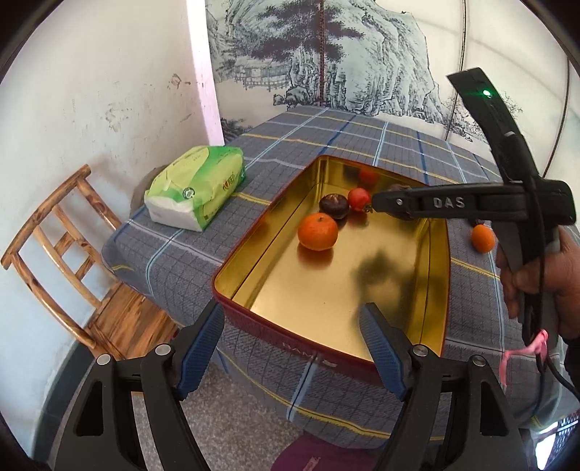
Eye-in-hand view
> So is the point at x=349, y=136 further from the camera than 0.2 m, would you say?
yes
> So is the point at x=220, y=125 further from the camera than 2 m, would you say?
no
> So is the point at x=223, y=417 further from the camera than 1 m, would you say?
no
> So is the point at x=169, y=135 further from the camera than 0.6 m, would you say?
yes
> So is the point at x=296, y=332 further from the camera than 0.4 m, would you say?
no
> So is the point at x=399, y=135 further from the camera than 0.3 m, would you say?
yes
